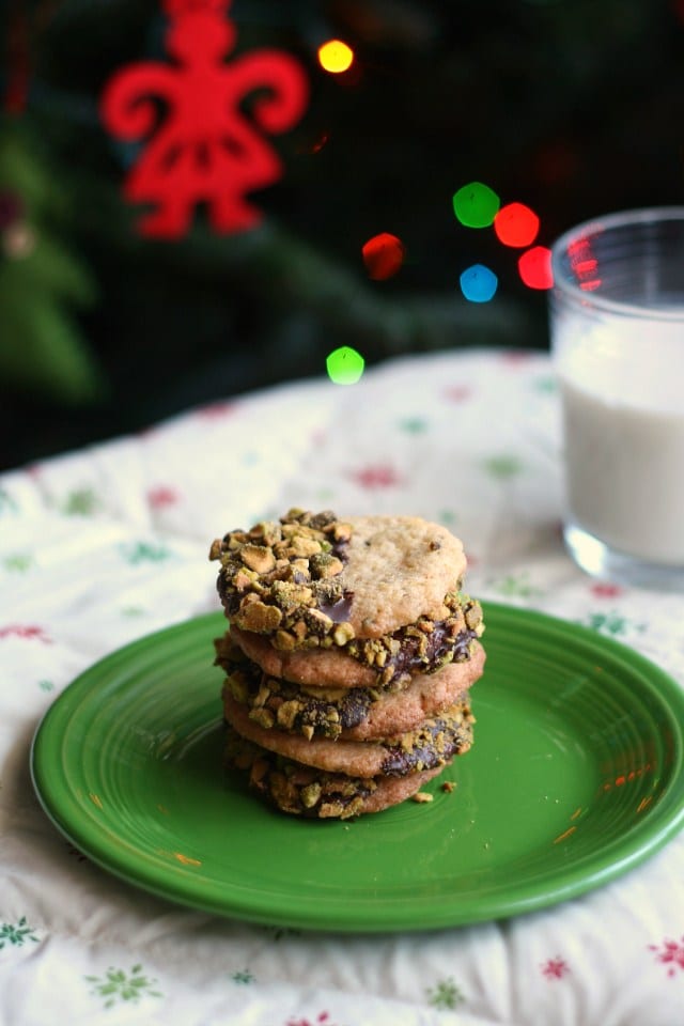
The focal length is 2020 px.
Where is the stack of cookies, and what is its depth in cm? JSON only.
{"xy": [346, 657], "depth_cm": 48.4}
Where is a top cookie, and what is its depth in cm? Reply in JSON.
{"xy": [336, 576], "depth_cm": 50.1}
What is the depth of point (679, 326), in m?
0.617
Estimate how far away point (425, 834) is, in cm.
48.9
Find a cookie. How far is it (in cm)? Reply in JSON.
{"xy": [345, 700], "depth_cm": 48.7}
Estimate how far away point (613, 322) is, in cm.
62.9
